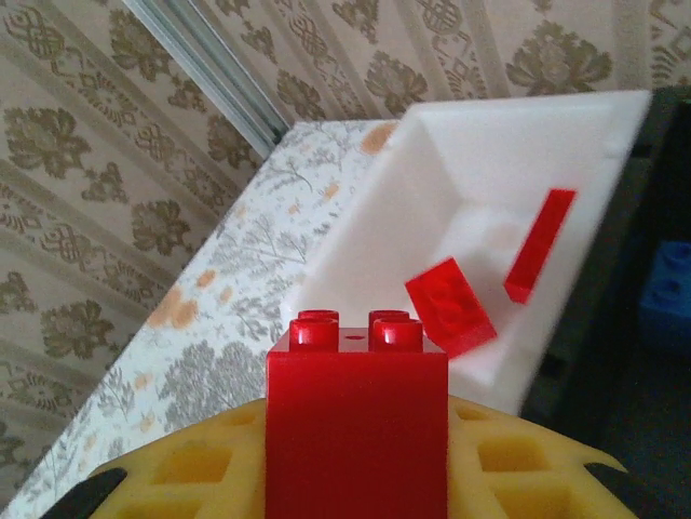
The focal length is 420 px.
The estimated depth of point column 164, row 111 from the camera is 469mm.
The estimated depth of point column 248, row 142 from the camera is 549mm.
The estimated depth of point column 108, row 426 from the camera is 356mm.
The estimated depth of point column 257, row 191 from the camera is 451mm.
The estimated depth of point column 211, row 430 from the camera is 75mm.
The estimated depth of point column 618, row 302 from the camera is 147mm.
